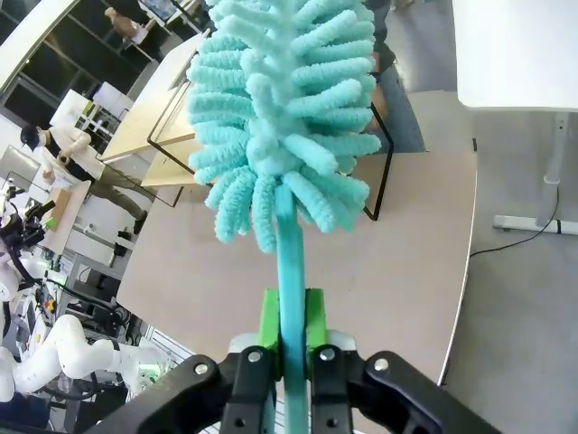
### Checking: how far is point (268, 134) from my camera right now?
10.0 centimeters

### Checking: how far is point (553, 259) from my camera right now?
102.1 centimeters

### Checking: how far is point (220, 298) from my camera right now?
84.9 centimeters

### Checking: how far is point (509, 194) from my camera right now?
124.5 centimeters

